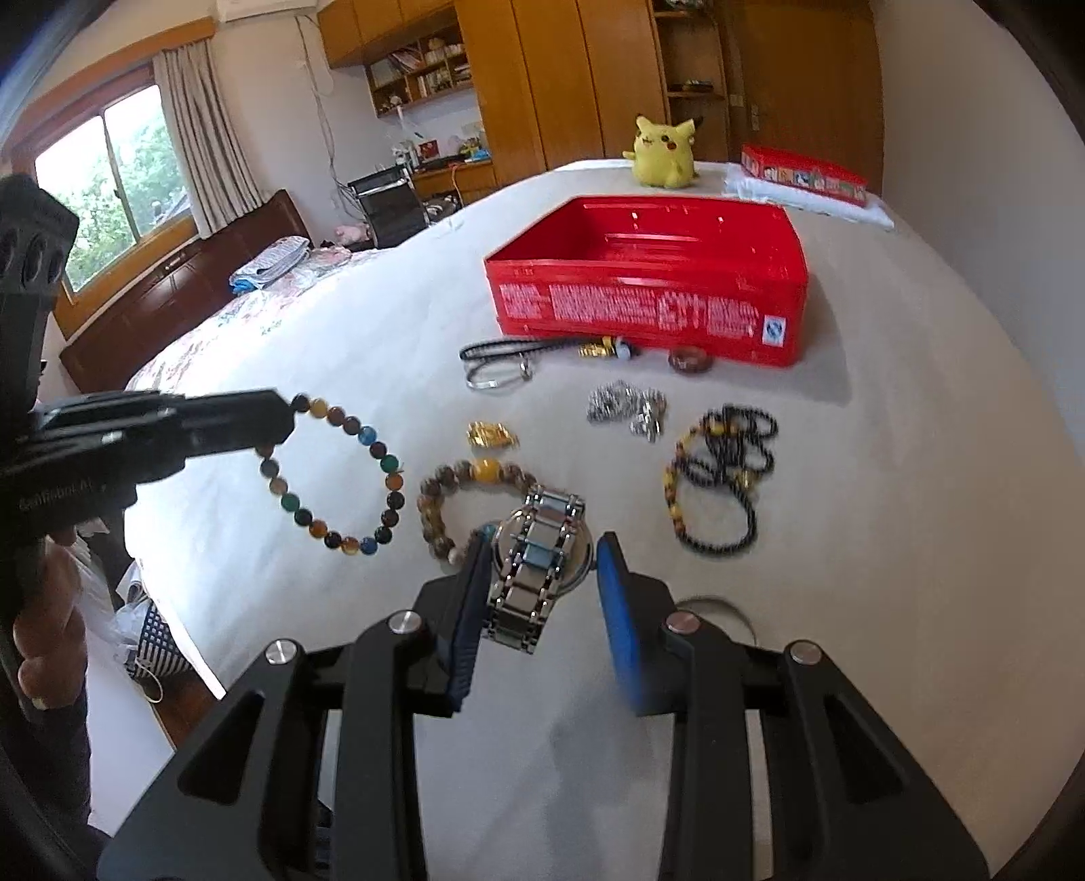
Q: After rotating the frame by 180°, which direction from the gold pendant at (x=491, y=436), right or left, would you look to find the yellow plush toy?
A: Left
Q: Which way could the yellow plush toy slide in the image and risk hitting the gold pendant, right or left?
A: Left
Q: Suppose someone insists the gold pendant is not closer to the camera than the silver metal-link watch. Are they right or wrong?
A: Right
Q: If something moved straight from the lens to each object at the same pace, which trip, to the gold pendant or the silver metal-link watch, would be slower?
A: The gold pendant
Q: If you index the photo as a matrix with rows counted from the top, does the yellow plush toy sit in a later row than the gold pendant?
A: No
